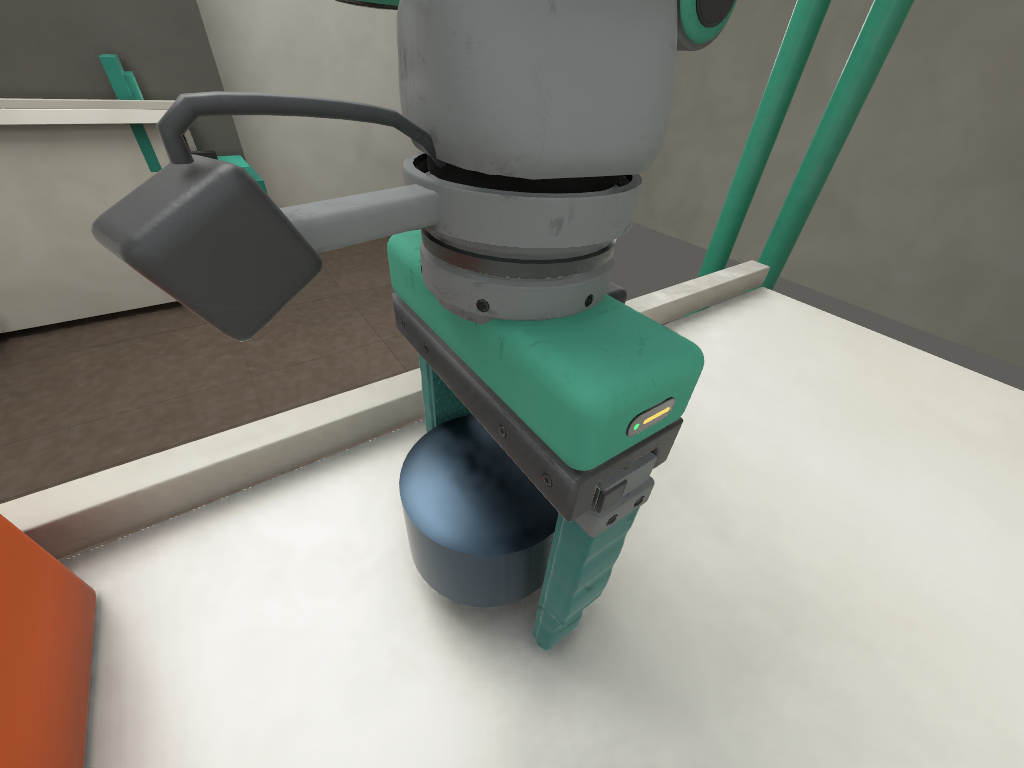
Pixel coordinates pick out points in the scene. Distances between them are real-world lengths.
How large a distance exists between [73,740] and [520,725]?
0.186m

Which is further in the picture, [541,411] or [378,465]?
[378,465]

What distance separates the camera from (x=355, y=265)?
279.2cm

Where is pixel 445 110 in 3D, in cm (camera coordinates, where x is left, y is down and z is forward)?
(1.4, -5.8, 8.6)

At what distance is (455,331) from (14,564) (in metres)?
0.215

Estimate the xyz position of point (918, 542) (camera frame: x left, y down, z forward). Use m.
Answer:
(-0.278, 0.108, 0.277)

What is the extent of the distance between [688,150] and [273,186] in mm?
3181

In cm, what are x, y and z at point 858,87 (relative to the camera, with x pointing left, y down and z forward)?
(-66.1, -56.5, 77.4)

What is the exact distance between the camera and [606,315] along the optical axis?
4.87 inches

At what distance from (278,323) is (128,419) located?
30.98 inches

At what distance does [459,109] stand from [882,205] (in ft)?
11.319

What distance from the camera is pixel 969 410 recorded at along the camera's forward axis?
0.397m

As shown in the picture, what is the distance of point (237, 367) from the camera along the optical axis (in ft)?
6.037

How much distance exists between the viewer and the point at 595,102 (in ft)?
0.284

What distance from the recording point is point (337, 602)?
22.6cm

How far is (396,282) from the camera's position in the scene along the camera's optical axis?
6.89 inches

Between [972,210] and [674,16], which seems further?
[972,210]

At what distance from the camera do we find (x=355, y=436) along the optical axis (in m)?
0.313

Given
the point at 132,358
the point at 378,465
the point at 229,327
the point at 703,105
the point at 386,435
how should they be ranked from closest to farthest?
the point at 229,327, the point at 378,465, the point at 386,435, the point at 132,358, the point at 703,105

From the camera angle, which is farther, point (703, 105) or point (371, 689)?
point (703, 105)

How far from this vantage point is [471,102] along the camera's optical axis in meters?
0.082

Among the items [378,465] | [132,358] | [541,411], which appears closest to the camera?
[541,411]

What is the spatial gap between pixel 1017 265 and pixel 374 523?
11.090 feet
